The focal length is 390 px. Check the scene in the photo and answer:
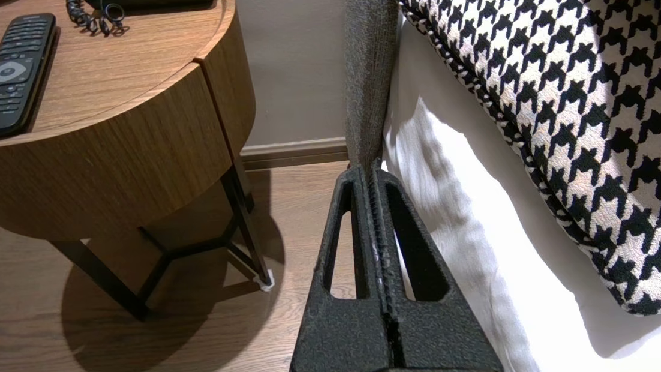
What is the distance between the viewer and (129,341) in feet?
2.497

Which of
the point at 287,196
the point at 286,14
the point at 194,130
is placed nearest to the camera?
the point at 194,130

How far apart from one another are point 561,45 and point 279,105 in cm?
68.9

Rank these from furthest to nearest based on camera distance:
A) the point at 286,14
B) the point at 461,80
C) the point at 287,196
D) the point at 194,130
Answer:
1. the point at 287,196
2. the point at 286,14
3. the point at 194,130
4. the point at 461,80

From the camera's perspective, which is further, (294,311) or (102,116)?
(294,311)

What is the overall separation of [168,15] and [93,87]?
0.159m

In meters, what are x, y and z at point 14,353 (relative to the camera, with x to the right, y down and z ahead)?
(-0.628, 0.333, 0.742)

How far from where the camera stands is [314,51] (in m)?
0.769

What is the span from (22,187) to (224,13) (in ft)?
0.963

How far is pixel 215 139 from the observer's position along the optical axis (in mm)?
455

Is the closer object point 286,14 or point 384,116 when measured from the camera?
point 384,116

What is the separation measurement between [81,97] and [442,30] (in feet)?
1.155

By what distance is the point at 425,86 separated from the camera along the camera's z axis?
1.367 feet

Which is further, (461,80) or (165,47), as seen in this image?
(165,47)

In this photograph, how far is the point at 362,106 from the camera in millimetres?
525

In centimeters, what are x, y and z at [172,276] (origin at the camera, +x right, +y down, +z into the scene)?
(-35.8, 20.4, 86.2)

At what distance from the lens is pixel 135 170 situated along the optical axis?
39.4 centimetres

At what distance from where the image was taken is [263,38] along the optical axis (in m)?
0.741

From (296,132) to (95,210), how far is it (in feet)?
1.940

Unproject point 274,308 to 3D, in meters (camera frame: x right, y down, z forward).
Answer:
(-0.119, 0.258, 0.806)

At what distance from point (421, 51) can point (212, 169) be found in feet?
0.910

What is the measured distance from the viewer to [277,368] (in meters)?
0.727

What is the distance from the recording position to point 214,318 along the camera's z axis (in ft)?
2.605
